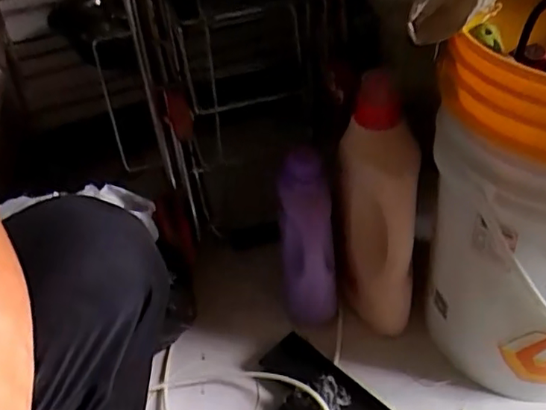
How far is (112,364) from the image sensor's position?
34.0cm

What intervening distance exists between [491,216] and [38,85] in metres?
0.778

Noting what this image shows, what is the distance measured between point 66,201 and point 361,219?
0.436 meters

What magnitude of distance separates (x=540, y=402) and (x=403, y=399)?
0.572ft

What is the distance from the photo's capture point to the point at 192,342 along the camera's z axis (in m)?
0.868

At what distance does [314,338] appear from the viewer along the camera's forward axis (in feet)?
2.692

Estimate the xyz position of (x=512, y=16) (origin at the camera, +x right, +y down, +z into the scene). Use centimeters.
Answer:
(26.0, -20.5, 62.8)

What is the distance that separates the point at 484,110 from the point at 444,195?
5.88 inches

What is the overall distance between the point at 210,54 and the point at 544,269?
0.614 meters

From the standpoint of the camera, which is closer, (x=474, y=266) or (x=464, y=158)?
(x=464, y=158)

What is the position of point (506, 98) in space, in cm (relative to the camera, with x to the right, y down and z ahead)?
(20.9, -9.5, 52.0)

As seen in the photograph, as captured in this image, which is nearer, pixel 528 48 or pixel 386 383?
pixel 528 48

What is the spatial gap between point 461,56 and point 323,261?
1.075 ft

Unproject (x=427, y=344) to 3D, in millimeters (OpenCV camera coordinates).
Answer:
(218, 197, 815)

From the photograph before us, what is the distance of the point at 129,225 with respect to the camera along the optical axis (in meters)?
0.358

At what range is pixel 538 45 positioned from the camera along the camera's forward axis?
65.1cm

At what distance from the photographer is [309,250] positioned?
76.0cm

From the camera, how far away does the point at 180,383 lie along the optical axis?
0.810 metres

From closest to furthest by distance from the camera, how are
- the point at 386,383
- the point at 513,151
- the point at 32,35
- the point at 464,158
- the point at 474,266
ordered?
1. the point at 513,151
2. the point at 464,158
3. the point at 474,266
4. the point at 386,383
5. the point at 32,35

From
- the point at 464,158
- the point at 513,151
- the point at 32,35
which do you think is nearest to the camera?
the point at 513,151

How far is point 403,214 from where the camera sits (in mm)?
684

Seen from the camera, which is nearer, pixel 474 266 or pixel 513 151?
pixel 513 151

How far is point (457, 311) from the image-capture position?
0.751m
